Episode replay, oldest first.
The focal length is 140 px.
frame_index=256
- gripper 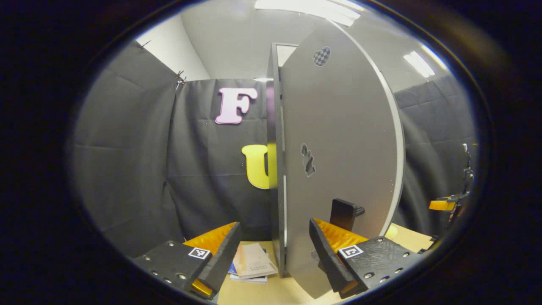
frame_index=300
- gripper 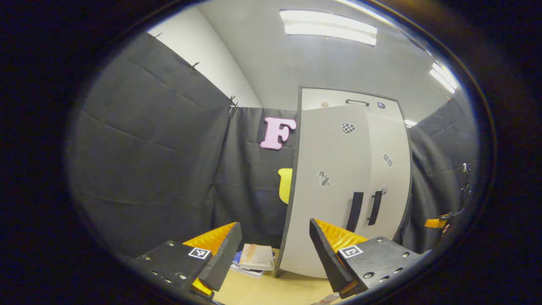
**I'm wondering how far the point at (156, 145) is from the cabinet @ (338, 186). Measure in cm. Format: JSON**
{"answer_cm": 84.4}

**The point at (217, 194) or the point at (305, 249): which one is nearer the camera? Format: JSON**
{"answer": "point at (305, 249)"}

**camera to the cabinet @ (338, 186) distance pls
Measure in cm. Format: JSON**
{"answer_cm": 37.7}

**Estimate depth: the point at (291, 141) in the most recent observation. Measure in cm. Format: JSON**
{"answer_cm": 104.2}

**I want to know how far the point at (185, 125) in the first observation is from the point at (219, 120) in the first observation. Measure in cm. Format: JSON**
{"answer_cm": 22.2}

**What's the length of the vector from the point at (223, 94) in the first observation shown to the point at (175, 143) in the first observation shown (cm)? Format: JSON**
{"answer_cm": 47.8}

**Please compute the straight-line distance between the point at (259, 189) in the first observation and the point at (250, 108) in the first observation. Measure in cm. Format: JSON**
{"answer_cm": 58.2}

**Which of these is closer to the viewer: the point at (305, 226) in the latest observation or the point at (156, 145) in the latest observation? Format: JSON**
{"answer": "point at (305, 226) in the latest observation"}

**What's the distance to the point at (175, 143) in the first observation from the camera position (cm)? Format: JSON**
{"answer_cm": 64.4}

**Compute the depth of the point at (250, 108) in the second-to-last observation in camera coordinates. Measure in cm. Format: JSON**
{"answer_cm": 83.1}

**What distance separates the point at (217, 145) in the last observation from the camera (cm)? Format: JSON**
{"answer_cm": 95.6}

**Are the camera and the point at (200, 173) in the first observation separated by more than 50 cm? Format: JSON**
{"answer": true}

